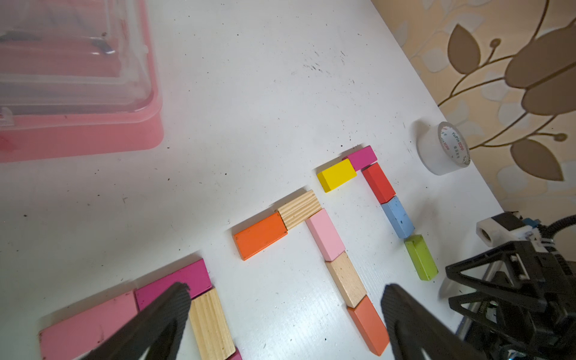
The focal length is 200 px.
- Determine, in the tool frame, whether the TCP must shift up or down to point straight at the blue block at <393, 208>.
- Down.
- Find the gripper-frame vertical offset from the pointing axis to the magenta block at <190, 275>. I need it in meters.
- Down: 0.08 meters.
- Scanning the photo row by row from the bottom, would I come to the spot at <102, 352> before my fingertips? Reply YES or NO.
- YES.
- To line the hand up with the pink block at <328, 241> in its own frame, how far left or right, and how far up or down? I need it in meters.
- Right: 0.06 meters; down: 0.10 meters.
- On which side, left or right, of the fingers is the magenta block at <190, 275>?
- Left.
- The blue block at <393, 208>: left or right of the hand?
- Right.
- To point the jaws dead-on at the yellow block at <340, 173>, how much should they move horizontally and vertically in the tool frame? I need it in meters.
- Right: 0.08 meters; down: 0.04 meters.
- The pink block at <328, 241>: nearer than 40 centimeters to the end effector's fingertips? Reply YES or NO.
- YES.
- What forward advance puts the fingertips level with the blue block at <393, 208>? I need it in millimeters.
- Approx. 213 millimeters.
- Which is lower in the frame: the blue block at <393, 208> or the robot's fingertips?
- The robot's fingertips.
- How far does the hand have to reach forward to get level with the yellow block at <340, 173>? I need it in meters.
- Approx. 0.22 meters.
